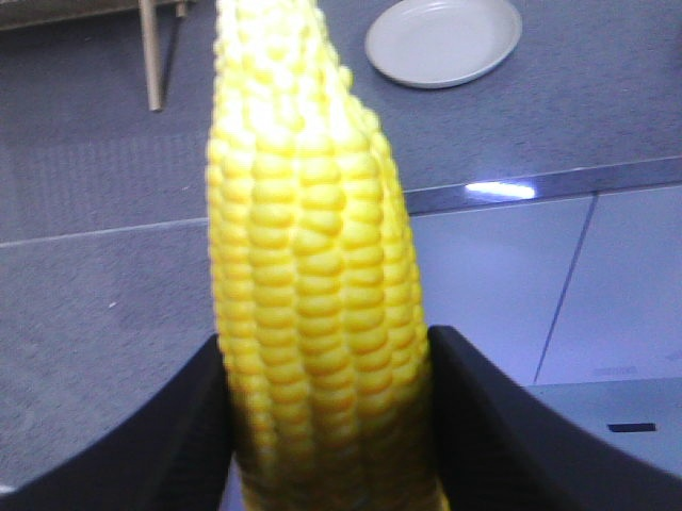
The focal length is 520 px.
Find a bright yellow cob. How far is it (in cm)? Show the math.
Position in the image: (318, 293)
Edges: (212, 268), (411, 246)
Apparent size = sqrt((411 - 212)**2 + (268 - 246)**2) = 200 px
Real size ~ 3.8 cm
Distance from the camera = focal length * real size / apparent size = 520 * 3.8 / 200 = 9.9 cm
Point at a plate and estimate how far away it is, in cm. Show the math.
Position in the image: (424, 43)
Edges: (366, 44), (516, 44)
Apparent size = 516 - 366 = 150 px
Real size ~ 20.7 cm
Distance from the camera = focal length * real size / apparent size = 520 * 20.7 / 150 = 71.8 cm
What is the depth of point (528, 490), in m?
0.063
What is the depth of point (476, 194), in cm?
64.4
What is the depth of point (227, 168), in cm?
9.3
